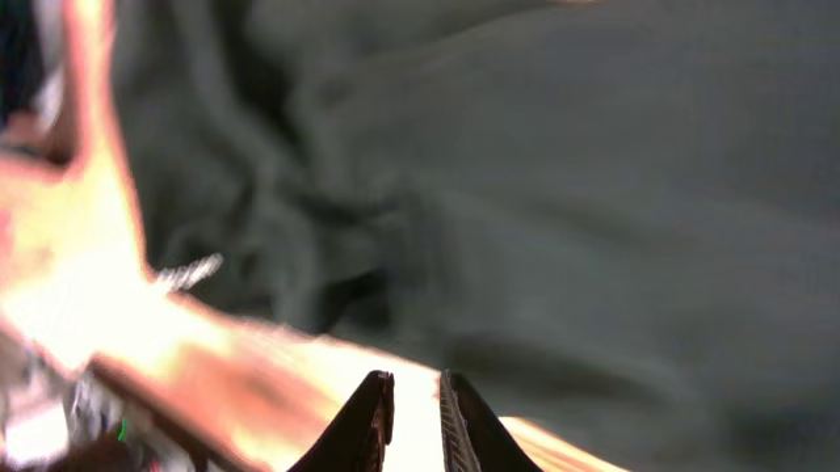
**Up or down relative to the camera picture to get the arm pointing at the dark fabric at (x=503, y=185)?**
up

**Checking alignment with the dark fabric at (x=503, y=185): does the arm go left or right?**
right

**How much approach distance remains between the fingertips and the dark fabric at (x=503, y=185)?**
about 9.9 cm

